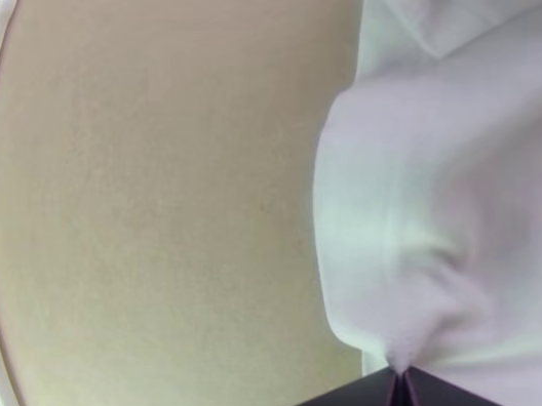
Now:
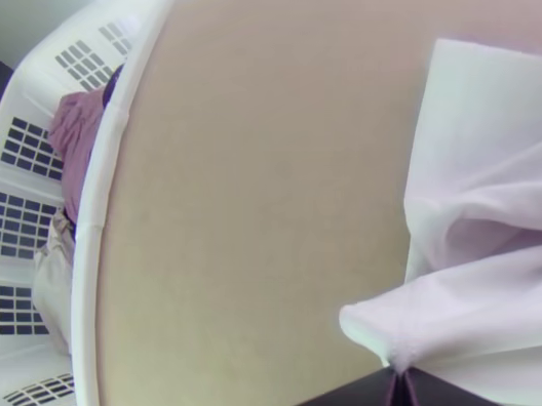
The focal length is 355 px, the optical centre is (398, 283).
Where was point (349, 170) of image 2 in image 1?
out of view
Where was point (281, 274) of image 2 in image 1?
[156, 98]
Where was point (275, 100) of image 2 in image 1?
out of view
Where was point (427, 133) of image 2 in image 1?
out of view
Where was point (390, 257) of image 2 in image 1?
[327, 35]
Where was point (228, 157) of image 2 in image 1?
out of view
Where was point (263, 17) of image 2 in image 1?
out of view
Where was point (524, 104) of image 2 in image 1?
out of view
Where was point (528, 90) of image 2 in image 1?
out of view
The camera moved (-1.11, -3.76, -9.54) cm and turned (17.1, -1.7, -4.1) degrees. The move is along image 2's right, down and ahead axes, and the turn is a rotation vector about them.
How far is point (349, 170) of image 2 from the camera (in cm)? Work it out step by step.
In image 1: out of view, so can't triangulate
Depth ≈ 21.6 cm
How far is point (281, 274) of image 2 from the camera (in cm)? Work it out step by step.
In image 1: (156, 98)
Lens distortion: too large to triangulate
Depth ≈ 21.1 cm
